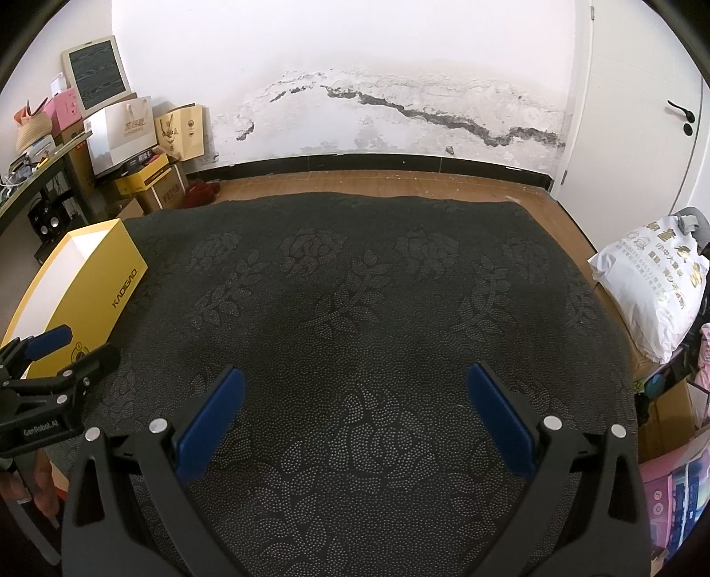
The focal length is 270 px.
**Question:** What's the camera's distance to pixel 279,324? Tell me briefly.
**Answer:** Looks like 11.5 inches.

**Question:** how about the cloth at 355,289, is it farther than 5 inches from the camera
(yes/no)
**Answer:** yes

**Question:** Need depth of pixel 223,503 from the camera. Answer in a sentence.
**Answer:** Pixel 223,503 sits about 6.4 inches away.

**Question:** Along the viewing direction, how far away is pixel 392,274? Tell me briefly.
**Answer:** 13.3 inches from the camera.

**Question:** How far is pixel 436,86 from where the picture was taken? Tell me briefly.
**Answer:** Around 44.1 inches.

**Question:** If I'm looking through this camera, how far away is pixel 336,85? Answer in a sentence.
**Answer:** That's 45.6 inches.

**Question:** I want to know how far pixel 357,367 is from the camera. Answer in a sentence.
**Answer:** The camera is 10.1 inches from pixel 357,367.

